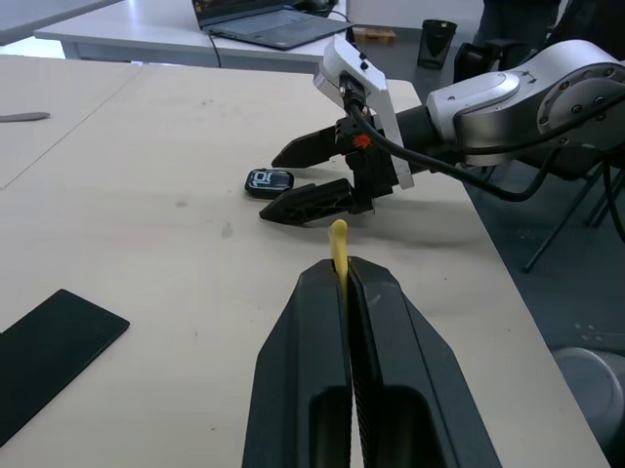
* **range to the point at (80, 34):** 83.3 cm
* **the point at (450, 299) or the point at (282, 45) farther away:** the point at (282, 45)
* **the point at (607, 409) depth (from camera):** 27.7 cm
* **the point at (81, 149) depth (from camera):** 37.4 cm
